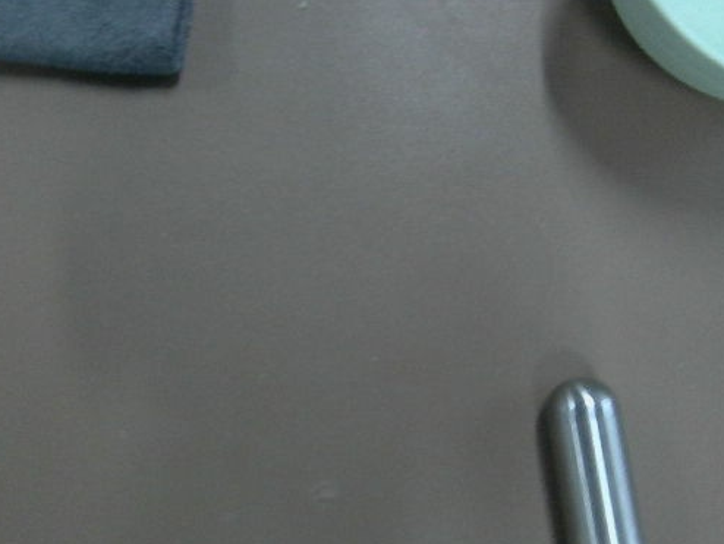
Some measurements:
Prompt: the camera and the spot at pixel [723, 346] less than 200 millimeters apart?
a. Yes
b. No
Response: b

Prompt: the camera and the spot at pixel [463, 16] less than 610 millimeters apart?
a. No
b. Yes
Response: b

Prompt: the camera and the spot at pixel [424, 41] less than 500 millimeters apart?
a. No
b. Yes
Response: b

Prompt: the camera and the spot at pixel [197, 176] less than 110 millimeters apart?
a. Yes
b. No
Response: b

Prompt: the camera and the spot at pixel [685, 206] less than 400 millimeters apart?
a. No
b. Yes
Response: b

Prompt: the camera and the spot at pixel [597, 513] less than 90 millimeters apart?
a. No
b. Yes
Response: a

